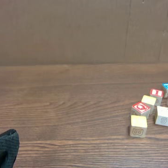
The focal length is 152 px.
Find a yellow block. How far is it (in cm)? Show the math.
Pixel: (139, 124)
Edges: (137, 137), (139, 116)
Size in the image = √((139 - 137)² + (137 - 116)²) = 21 px
Physical size ≈ 4.2 cm
Distance = focal length · physical size / size in the image = 152 · 4.2 / 21 = 30.4 cm
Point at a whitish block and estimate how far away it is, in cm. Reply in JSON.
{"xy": [164, 115], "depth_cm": 31.3}
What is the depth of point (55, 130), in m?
0.31
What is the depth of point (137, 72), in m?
0.55
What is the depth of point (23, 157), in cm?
26.1
